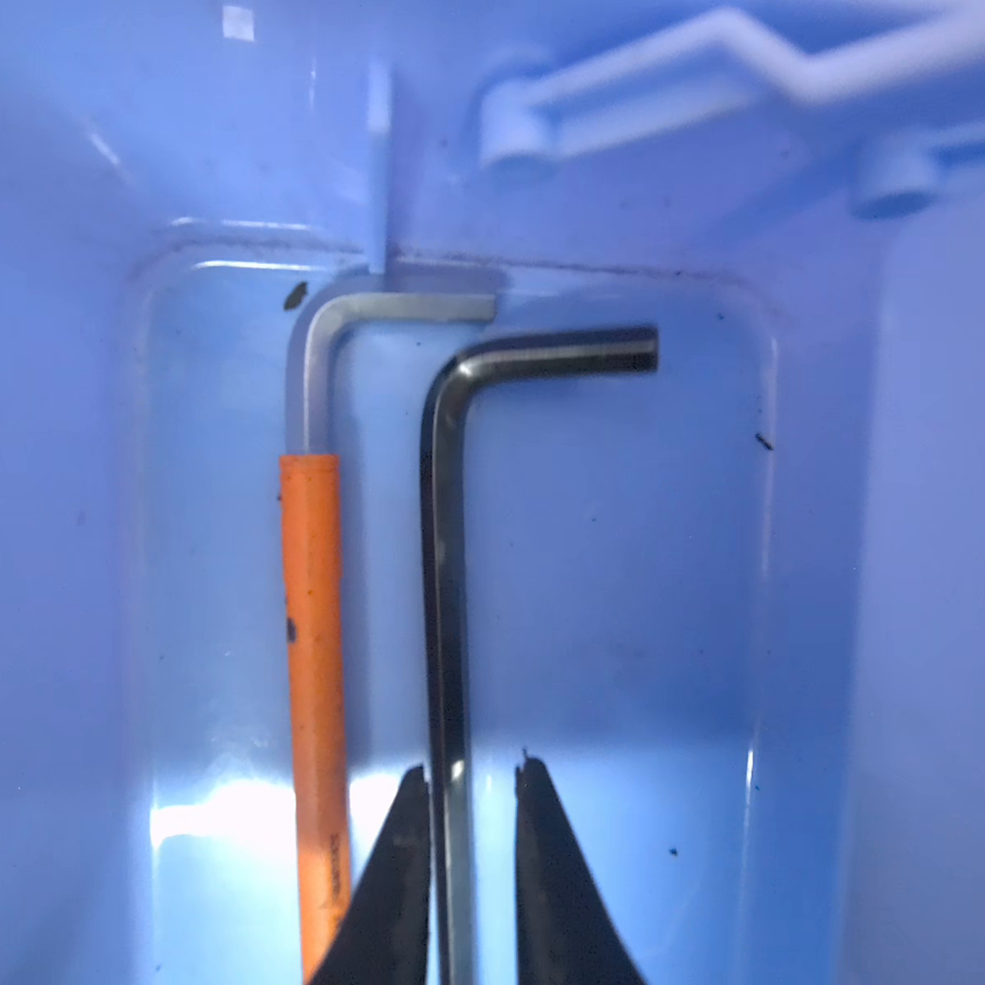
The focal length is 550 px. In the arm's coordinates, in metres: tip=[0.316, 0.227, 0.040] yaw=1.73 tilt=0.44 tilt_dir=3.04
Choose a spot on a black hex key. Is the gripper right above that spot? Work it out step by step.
Black hex key: pixel (445, 555)
Going straight down, the gripper lands at: (443, 730)
Error right in the image ~ 0.001 m
Error up in the image ~ 0.035 m
Image right, in the arm's axes = (cos(yaw), sin(yaw)) = (cos(1.73), sin(1.73)) = (-0.159, 0.987)
Image up, in the arm's axes = (-sin(yaw), cos(yaw)) = (-0.987, -0.159)
Move = error right * image right + error up * image up = 0.001 * (-0.159, 0.987) + 0.035 * (-0.987, -0.159) = (-0.035, -0.005) m
Target = tip + move = (0.316, 0.227) + (-0.035, -0.005) = (0.281, 0.222) m
Length of the move = sqrt((-0.035)**2 + (-0.005)**2) = 0.035 m
Lined up (within 0.02 m)? 0.035 >= 0.02, so no
